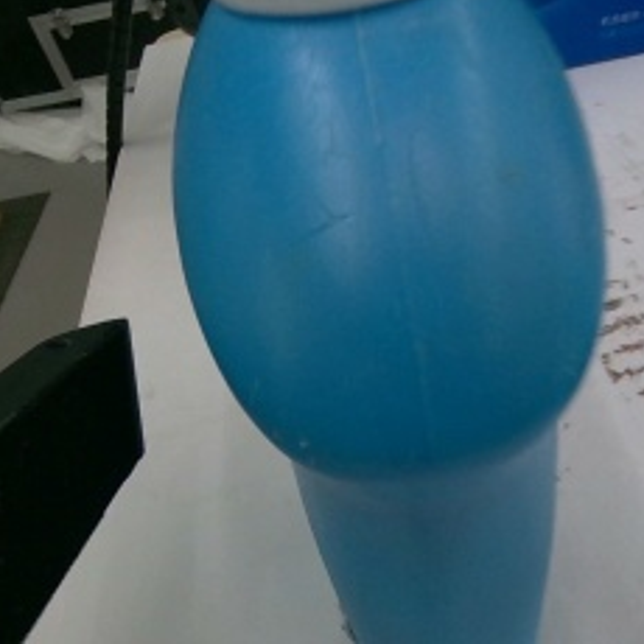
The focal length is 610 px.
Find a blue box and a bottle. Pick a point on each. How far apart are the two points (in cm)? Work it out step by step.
Blue box: pixel (614, 15), depth: about 39.0 cm
Bottle: pixel (390, 225), depth: about 6.0 cm
Difference in the image plane: about 24.0 cm
Depth difference = 39.0 - 6.0 = 33.0 cm
Total distance = sqrt(difference in the image plane^2 + depth difference^2) = sqrt(24.0^2 + 33.0^2) = 40.8 cm
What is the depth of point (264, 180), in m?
0.064
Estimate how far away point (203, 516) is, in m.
0.216
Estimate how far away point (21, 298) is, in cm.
139.4
